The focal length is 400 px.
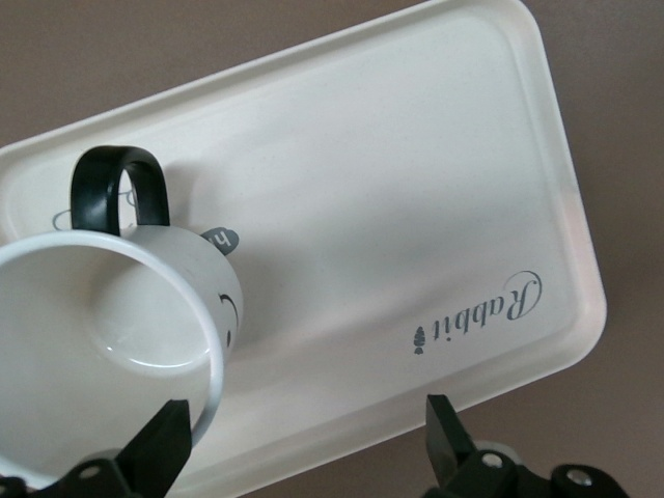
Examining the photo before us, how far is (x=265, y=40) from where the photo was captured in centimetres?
20.9

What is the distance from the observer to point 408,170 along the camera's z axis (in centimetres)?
22.3

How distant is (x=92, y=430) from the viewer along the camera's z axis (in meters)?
0.169

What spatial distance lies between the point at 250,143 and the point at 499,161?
0.456ft

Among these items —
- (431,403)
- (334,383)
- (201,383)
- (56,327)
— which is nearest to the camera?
(431,403)

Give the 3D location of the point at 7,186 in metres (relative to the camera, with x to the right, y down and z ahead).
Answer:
(-0.168, -0.035, 0.204)

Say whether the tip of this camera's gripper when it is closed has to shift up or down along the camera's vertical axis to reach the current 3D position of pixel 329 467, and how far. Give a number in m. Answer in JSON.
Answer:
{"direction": "down", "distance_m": 0.070}

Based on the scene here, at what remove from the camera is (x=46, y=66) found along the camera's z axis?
0.201m

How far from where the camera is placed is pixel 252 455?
23.8 cm

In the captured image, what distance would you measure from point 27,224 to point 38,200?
0.046ft

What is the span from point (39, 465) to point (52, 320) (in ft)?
0.209

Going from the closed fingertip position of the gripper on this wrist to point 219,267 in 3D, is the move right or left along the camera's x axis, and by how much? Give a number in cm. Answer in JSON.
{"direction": "left", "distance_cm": 4.1}

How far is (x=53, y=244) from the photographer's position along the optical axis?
0.439ft

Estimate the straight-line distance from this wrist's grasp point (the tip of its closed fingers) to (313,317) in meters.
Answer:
0.071

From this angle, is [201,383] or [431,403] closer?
[431,403]

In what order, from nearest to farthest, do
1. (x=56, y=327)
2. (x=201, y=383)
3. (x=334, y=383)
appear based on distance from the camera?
1. (x=56, y=327)
2. (x=201, y=383)
3. (x=334, y=383)

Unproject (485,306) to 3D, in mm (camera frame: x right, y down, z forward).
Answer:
(90, 32, 240)

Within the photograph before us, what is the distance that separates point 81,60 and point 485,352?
27.4 cm

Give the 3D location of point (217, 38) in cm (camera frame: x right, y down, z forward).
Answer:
(-6.1, -11.1, 20.7)

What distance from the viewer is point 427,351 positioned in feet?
0.789

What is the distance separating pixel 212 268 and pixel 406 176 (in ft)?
0.384

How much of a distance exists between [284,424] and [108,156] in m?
0.173

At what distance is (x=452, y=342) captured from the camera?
24.1 cm

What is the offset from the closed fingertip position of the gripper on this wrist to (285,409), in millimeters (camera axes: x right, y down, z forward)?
(-19, 30, 72)

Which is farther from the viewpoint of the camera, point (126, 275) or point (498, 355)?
point (498, 355)

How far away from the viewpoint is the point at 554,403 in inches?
10.02

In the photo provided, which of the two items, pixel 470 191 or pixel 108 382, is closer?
pixel 108 382
